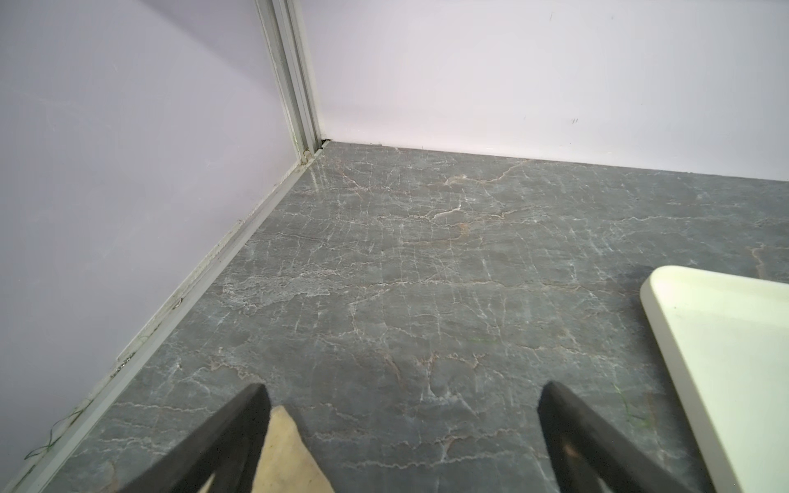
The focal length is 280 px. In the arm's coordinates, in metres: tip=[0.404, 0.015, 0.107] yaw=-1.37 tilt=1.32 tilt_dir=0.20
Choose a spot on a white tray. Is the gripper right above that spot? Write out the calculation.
White tray: pixel (719, 317)
Going straight down, the gripper lands at: (400, 469)
Offset right in the picture ≈ 0.240 m
Offset up in the picture ≈ 0.082 m
Picture right, in the arm's axes = (cos(yaw), sin(yaw)) = (cos(-1.37), sin(-1.37)) = (0.199, -0.980)
Picture up, in the arm's axes = (-sin(yaw), cos(yaw)) = (0.980, 0.199)
Move = offset right × picture right + offset up × picture up = 0.240 × (0.199, -0.980) + 0.082 × (0.980, 0.199) = (0.128, -0.219) m
Target = tip + move = (0.404, 0.015) + (0.128, -0.219) = (0.532, -0.204) m
Length of the move = √(0.128² + (-0.219)²) = 0.254 m
Lined up (within 0.02 m)? 0.254 ≥ 0.02, so no
